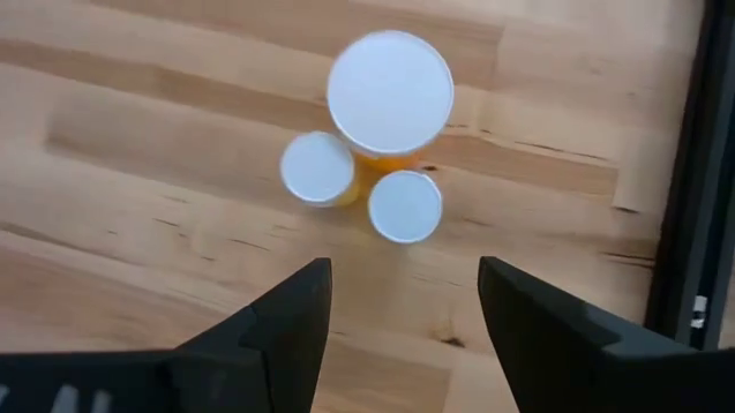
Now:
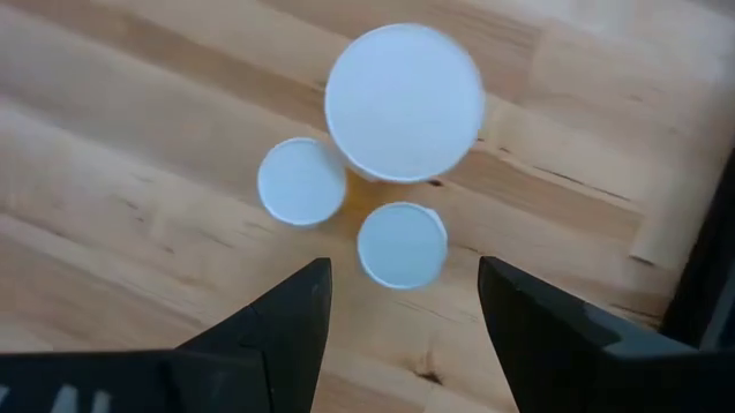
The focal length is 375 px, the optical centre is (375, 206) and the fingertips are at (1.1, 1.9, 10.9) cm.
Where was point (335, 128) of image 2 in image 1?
[338, 118]
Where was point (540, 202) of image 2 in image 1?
[526, 172]
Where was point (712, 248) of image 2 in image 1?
[684, 188]
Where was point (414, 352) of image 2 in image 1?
[435, 321]
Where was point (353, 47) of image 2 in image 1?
[343, 59]
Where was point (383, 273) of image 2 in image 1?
[394, 231]
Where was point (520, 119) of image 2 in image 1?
[495, 103]
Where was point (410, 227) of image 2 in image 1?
[411, 189]
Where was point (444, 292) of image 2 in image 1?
[456, 261]
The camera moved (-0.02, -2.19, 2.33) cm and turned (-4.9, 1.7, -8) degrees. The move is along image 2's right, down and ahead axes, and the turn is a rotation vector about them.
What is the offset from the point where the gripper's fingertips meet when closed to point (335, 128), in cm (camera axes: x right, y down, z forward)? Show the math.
In image 1: (338, 118)
Lens distortion: small
Corrected for the turn = (338, 118) rotated by (4.9, -1.7, 8) degrees = (341, 78)
Shift in y = 78 - 128 = -50 px
Pixels from centre = 78 - 206 = -128 px
Depth = (focal length * move down - pixels from centre * move ahead) / shift = (375 * (-2.19) - (-128) * 2.33) / (-50) = (-821.25 - (-298.24)) / (-50) = -523.01 / (-50) = 10.5 cm
Right of the camera = (x - centre x) * depth / focal length = (335 - 375) * 10.5 / 375 = -1.1 cm
Down from the camera = (y - centre y) * depth / focal length = (128 - 206) * 10.5 / 375 = -2.2 cm
Offset = (right, down, depth) - fingertips = (-1.1, -2.2, 10.5) - (1.1, 1.9, 10.9) = (-2.2, -4.1, -0.4) cm
Would closing now pinch that exact spot? no
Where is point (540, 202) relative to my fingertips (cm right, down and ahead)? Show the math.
In image 1: (526, 172)
Lens distortion: small
Corrected for the turn = (526, 172) rotated by (4.9, -1.7, 8) degrees = (520, 161)
Shift in y = 161 - 202 = -41 px
Pixels from centre = 161 - 206 = -45 px
Depth = (focal length * move down - pixels from centre * move ahead) / shift = (375 * (-2.19) - (-45) * 2.33) / (-41) = (-821.25 - (-104.85)) / (-41) = -716.4 / (-41) = 17.5 cm
Right of the camera = (x - centre x) * depth / focal length = (540 - 375) * 17.5 / 375 = 7.7 cm
Down from the camera = (y - centre y) * depth / focal length = (202 - 206) * 17.5 / 375 = -0.2 cm
Offset = (right, down, depth) - fingertips = (7.7, -0.2, 17.5) - (1.1, 1.9, 10.9) = (6.6, -2.1, 6.6) cm
Would closing now pinch that exact spot? no
